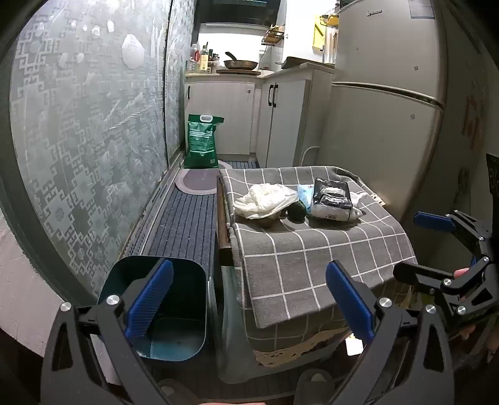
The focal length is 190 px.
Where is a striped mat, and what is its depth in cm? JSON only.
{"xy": [184, 224], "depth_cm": 89.2}
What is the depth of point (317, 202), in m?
0.24
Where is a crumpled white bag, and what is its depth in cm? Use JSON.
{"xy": [265, 197], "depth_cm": 23.4}
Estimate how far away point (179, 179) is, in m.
1.22
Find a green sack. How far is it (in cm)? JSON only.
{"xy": [203, 140], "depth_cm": 134.5}
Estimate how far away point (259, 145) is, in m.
1.41
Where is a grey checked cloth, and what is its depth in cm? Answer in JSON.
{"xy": [312, 255], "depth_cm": 19.3}
